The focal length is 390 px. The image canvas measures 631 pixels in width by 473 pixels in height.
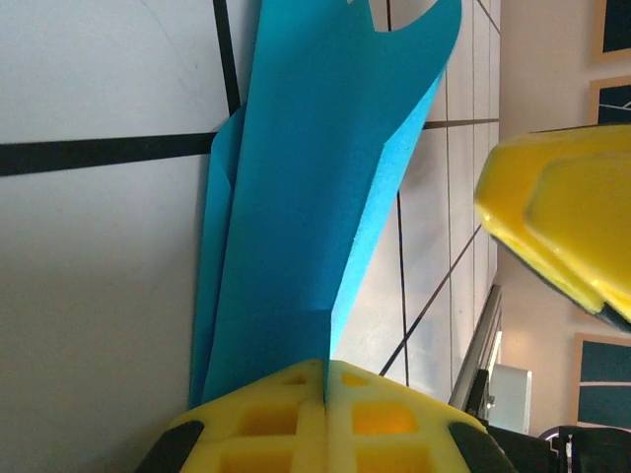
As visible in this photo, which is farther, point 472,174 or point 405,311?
point 472,174

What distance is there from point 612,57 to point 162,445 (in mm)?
612

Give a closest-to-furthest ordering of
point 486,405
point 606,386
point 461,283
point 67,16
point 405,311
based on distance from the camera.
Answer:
1. point 67,16
2. point 405,311
3. point 461,283
4. point 486,405
5. point 606,386

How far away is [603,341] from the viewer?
55.7cm

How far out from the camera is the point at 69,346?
5.6 cm

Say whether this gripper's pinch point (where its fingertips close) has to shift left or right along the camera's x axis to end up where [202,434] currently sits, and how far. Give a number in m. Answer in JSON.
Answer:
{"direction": "left", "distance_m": 0.019}

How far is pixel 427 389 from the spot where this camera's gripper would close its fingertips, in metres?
0.17

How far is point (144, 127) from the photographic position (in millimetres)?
65

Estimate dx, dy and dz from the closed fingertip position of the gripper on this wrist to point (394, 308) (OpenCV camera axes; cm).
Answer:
(3.5, -0.3, 8.2)

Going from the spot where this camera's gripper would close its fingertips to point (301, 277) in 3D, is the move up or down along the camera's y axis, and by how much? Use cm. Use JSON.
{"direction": "up", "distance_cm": 2.6}

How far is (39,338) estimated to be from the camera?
0.05m

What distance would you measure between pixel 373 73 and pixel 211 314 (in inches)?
2.38

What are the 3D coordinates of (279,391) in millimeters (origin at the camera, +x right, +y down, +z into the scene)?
(-7, 29, 74)

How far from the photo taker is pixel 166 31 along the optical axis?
67 millimetres

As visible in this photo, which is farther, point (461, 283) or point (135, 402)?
point (461, 283)

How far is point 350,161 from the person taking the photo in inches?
3.10

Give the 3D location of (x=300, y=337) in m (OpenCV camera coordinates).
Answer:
(-0.003, 0.021, 0.081)

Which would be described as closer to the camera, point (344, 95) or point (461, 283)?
point (344, 95)

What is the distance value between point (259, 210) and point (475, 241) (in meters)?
0.33

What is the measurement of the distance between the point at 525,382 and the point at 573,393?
189 mm

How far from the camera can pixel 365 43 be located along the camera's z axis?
0.09 m

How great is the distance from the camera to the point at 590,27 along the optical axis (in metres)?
0.47

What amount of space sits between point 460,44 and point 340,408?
0.29 metres

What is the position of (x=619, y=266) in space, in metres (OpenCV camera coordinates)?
(0.056, 0.005, 0.071)

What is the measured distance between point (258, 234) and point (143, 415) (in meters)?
0.04

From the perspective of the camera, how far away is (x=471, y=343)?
0.39 meters

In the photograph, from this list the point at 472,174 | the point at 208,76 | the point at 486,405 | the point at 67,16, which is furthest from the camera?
the point at 486,405
